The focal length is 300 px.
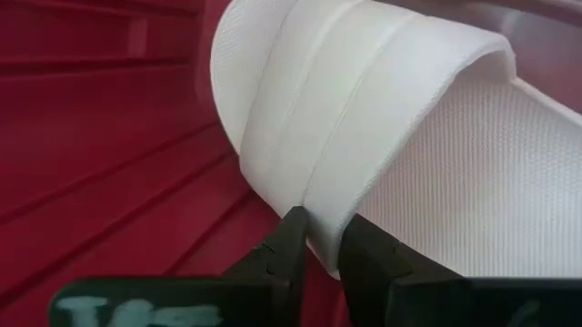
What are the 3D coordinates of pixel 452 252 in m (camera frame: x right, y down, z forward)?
(0.086, 0.047, 0.157)

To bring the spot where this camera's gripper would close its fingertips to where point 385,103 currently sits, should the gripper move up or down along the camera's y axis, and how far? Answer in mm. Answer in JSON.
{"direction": "up", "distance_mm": 36}

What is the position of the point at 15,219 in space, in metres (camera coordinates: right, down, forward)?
(-0.105, 0.020, 0.112)

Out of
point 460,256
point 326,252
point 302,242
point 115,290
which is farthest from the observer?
point 460,256

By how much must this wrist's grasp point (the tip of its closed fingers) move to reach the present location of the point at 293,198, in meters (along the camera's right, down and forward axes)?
(-0.010, -0.006, 0.003)

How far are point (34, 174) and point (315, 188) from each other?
11.8 cm

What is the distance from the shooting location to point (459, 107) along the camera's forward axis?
5.37 inches

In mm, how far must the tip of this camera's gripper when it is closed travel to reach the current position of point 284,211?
17

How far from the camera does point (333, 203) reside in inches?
3.75

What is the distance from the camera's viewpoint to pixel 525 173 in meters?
0.139

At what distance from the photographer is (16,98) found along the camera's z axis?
0.405 feet

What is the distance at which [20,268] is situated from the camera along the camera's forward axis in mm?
100

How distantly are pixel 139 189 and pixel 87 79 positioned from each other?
0.063 meters

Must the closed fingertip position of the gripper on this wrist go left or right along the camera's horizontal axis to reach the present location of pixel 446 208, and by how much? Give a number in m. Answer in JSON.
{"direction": "right", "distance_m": 0.071}

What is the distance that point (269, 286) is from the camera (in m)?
0.036

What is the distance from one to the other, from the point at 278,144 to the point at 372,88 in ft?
0.144

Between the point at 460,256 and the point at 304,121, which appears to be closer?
the point at 304,121

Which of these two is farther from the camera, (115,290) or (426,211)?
(426,211)

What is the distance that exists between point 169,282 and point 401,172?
0.446 feet

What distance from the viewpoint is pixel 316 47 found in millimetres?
102

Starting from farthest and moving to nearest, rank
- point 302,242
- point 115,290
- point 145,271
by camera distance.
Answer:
point 145,271 → point 302,242 → point 115,290

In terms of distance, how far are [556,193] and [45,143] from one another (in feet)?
0.766

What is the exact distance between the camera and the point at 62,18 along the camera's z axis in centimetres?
13.1

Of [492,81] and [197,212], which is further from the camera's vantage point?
[197,212]

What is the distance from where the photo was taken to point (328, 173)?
9.7 cm

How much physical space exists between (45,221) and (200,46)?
158 millimetres

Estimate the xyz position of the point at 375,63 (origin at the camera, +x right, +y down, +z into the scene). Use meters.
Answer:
(0.025, -0.031, 0.088)
